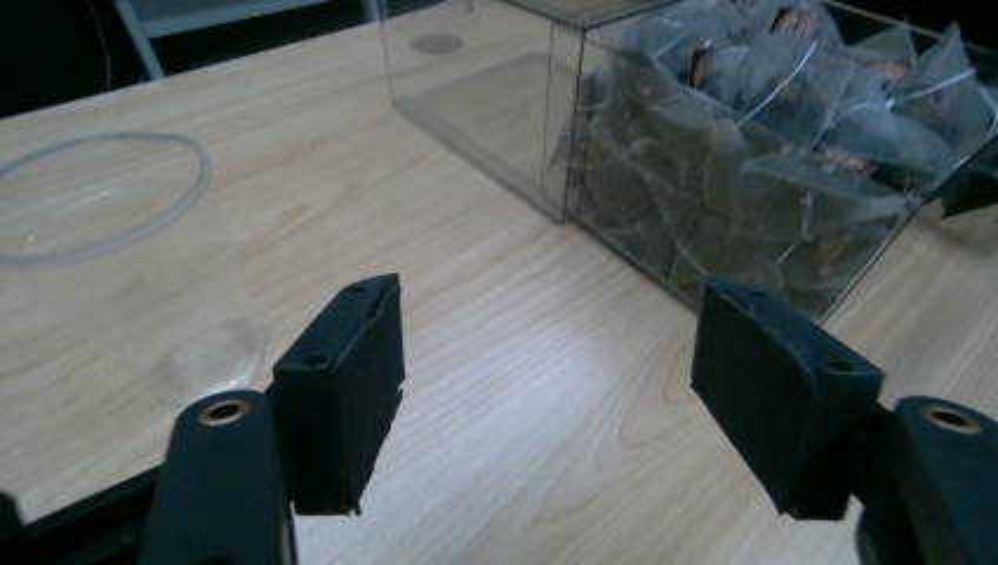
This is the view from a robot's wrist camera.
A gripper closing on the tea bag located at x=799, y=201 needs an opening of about 2.5 cm.
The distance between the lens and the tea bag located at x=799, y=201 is 18.1 cm.
